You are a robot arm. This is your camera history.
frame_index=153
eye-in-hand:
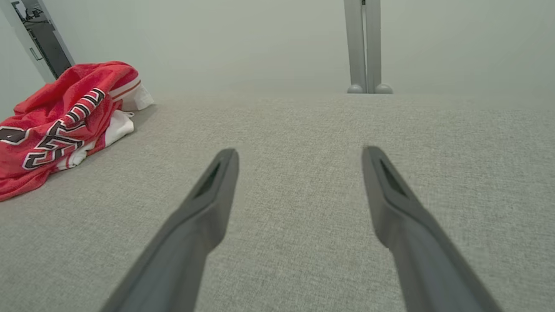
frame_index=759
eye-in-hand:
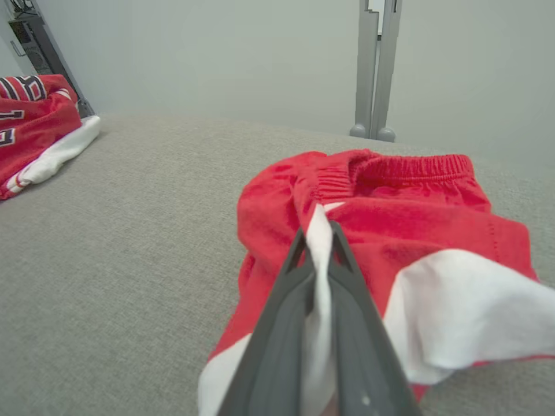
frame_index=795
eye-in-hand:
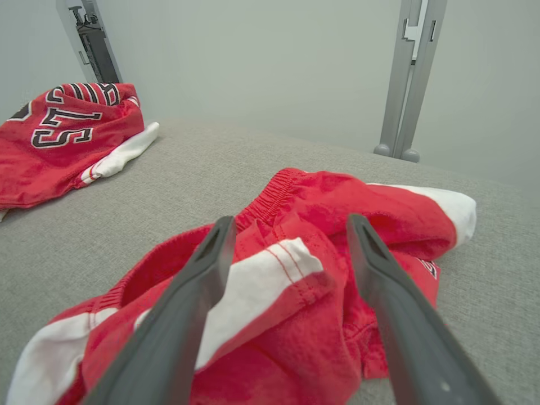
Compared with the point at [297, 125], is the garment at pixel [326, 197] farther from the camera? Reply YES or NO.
NO
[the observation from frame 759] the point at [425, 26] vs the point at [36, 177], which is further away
the point at [425, 26]
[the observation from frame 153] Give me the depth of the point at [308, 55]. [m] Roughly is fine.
about 0.73 m
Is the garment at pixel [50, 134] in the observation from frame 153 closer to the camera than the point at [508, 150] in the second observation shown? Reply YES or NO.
YES
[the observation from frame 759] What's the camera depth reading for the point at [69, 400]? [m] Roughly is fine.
about 0.16 m
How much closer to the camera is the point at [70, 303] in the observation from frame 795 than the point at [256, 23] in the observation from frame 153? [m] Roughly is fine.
0.52 m
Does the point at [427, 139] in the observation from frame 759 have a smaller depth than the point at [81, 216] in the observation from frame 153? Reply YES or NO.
NO
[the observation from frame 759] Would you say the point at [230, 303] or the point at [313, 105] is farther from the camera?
the point at [313, 105]
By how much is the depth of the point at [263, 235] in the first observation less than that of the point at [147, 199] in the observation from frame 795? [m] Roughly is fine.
0.07 m
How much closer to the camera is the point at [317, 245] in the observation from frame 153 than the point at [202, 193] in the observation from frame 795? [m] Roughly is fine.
0.08 m
